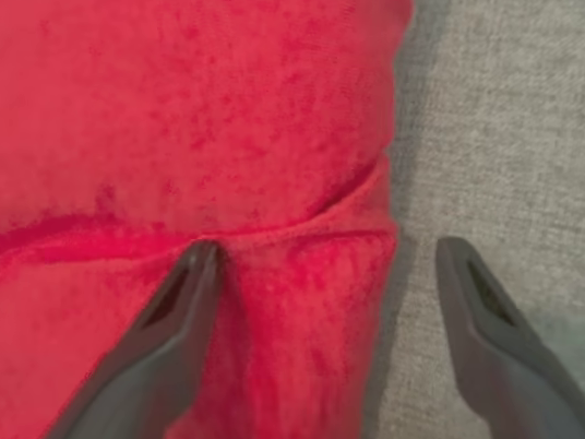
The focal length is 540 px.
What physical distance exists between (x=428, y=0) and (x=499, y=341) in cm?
7.5

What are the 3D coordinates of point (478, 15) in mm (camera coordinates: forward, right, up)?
(110, 39, 42)

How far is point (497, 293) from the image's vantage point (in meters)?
0.088

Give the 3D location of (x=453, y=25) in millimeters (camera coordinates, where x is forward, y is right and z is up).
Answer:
(112, 34, 41)

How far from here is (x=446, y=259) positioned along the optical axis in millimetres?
98

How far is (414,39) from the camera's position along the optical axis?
0.377 feet

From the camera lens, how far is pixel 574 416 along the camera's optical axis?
66mm

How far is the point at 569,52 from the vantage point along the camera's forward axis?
0.102 m

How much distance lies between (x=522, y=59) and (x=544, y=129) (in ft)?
0.050

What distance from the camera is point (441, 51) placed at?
0.112 m

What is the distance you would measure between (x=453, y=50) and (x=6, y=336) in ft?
0.396

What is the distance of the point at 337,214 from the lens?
101 millimetres

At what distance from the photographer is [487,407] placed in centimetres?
7.9

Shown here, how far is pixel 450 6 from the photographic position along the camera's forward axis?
0.113 metres

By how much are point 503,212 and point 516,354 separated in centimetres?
3.5

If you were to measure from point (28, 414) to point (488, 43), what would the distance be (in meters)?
0.132

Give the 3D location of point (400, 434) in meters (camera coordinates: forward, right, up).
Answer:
(0.107, 0.021, -0.043)
